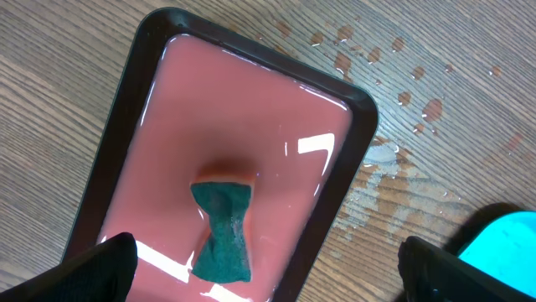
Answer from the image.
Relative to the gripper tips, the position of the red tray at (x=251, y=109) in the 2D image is higher.
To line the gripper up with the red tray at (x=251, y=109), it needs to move 1.4 cm to the left.
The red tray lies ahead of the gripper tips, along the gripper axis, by 15.7 cm.
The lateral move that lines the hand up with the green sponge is 3.6 cm to the left.
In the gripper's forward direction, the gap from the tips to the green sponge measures 10.0 cm.
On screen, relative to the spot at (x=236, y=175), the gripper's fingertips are lower.
